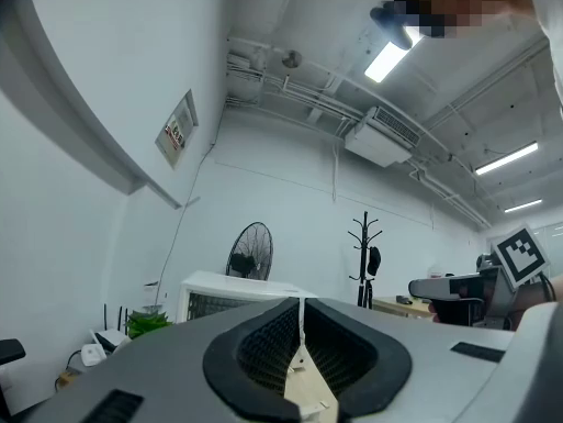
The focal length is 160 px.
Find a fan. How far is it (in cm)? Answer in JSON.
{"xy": [251, 252], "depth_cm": 144.5}
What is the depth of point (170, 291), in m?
1.360
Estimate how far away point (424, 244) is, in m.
2.748
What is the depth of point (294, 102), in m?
2.173
